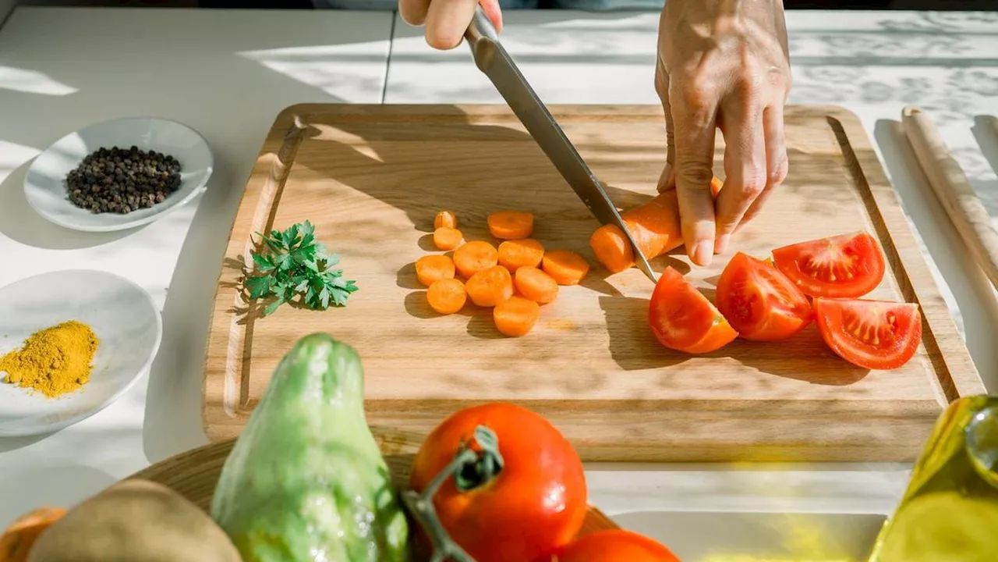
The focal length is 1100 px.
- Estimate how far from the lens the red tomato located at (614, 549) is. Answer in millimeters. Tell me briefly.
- Approximately 409 mm.
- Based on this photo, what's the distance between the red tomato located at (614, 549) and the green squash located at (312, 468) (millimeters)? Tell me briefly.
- About 117 mm, straight-line.
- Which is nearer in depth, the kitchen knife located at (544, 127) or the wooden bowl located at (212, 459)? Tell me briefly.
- The wooden bowl, I think.
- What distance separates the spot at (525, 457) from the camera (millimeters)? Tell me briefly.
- Somewhere near 421 mm.
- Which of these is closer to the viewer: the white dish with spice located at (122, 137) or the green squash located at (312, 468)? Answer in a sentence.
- The green squash is nearer the lens.
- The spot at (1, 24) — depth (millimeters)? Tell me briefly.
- 938 mm.
